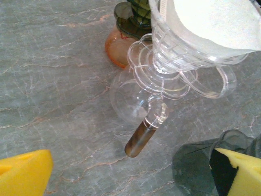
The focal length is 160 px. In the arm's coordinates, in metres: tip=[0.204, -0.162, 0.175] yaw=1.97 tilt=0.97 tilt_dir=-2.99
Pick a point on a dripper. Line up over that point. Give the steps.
Dripper: pixel (175, 53)
Where the gripper would land: (94, 171)
Gap right in the picture ~ 0.038 m
Gap up in the picture ~ 0.083 m
Picture right, in the arm's axes = (cos(yaw), sin(yaw)) = (cos(1.97), sin(1.97)) = (-0.389, 0.921)
Picture up, in the arm's axes = (-sin(yaw), cos(yaw)) = (-0.921, -0.389)
Move = gap right * picture right + gap up * picture up = 0.038 * (-0.389, 0.921) + 0.083 * (-0.921, -0.389) = (-0.091, 0.003) m
New position = tip + move = (0.204, -0.162) + (-0.091, 0.003) = (0.113, -0.159) m
Distance to move = sqrt((-0.091)**2 + 0.003**2) = 0.091 m
Lined up before the move (within 0.02 m)? 0.091 >= 0.02, so no
